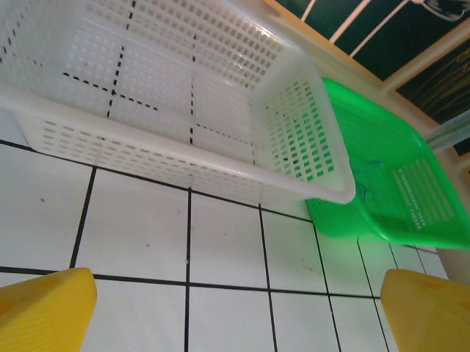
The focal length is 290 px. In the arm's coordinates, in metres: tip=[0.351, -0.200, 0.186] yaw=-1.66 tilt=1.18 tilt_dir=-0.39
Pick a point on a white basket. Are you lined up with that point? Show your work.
White basket: at (214, 106)
Going straight down, the gripper lands at: (95, 338)
Error right in the picture ~ 0.080 m
Error up in the picture ~ 0.293 m
Picture right, in the arm's axes = (cos(yaw), sin(yaw)) = (cos(-1.66), sin(-1.66)) = (-0.089, -0.996)
Picture up, in the arm's axes = (-sin(yaw), cos(yaw)) = (0.996, -0.089)
Move = error right * picture right + error up * picture up = 0.080 * (-0.089, -0.996) + 0.293 * (0.996, -0.089) = (0.285, -0.106) m
Target = tip + move = (0.351, -0.200) + (0.285, -0.106) = (0.636, -0.306) m
Distance to move = sqrt(0.285**2 + (-0.106)**2) = 0.304 m
Lined up (within 0.02 m)? 0.304 >= 0.02, so no
